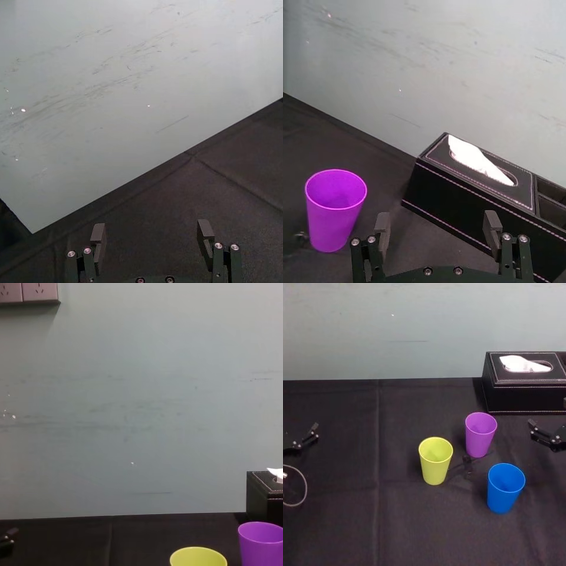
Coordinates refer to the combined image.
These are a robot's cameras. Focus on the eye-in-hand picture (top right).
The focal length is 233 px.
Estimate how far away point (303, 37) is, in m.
0.831
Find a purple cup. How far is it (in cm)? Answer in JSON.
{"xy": [335, 209], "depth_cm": 22.6}
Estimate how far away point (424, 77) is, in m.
0.705
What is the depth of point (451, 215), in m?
0.340
